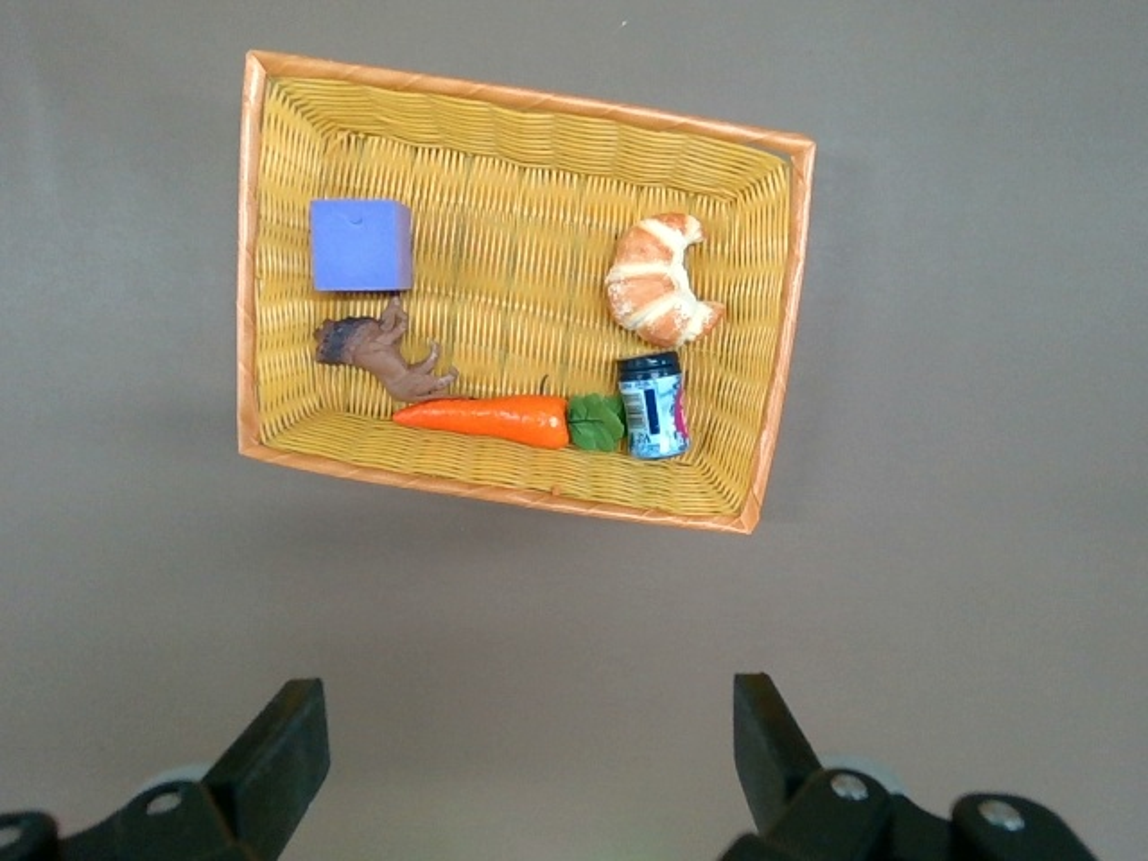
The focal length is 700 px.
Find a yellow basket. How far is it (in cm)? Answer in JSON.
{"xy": [521, 183], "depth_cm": 53.1}
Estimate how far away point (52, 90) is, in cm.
52.6
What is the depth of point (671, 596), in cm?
59.3
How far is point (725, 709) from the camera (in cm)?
61.1
